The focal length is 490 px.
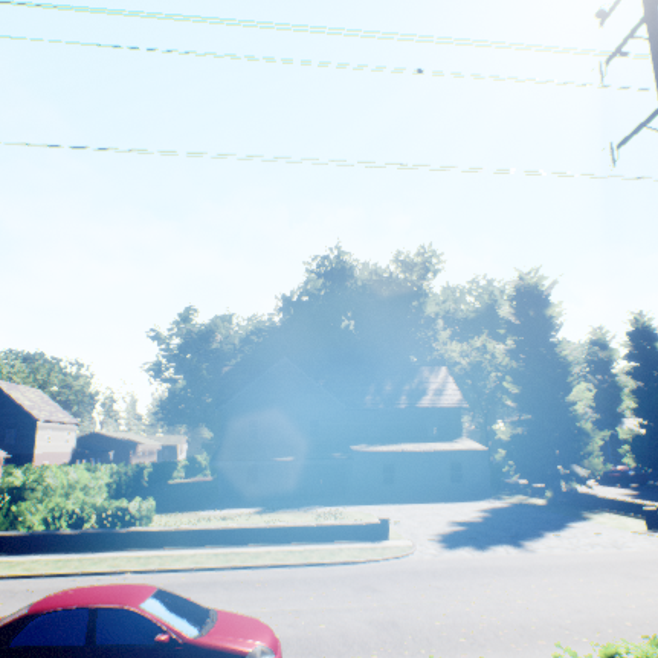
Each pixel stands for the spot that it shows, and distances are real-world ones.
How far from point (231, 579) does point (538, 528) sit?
1470 cm

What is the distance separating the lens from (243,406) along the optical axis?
40.0m

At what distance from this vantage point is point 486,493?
35.2 m

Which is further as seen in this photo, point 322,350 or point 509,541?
point 322,350

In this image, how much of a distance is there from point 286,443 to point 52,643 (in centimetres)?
3309

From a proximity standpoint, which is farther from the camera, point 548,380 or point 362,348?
point 362,348

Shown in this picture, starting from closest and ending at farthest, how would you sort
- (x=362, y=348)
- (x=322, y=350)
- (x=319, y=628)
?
1. (x=319, y=628)
2. (x=362, y=348)
3. (x=322, y=350)

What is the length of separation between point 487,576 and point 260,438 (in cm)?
2735

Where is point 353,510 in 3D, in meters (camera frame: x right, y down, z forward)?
(1.50, 11.04, 29.11)

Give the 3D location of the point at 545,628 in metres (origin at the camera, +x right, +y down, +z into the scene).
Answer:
(4.66, 6.45, 10.19)

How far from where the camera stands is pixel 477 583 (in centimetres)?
1345

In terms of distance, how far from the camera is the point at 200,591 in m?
13.3

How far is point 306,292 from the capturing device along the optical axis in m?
66.7

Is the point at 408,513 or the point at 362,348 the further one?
the point at 362,348

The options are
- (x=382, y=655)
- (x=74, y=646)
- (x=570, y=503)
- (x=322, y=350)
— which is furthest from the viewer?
(x=322, y=350)

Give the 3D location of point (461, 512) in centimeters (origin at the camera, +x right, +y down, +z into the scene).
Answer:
(770, 1066, 2776)

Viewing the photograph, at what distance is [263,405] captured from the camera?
132ft

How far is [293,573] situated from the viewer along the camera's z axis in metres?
15.1

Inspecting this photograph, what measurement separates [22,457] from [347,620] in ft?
172

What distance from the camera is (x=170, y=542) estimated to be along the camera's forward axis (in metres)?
18.9

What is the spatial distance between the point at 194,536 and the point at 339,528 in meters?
5.74

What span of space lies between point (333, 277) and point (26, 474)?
42.6 m

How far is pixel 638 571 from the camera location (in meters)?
14.4
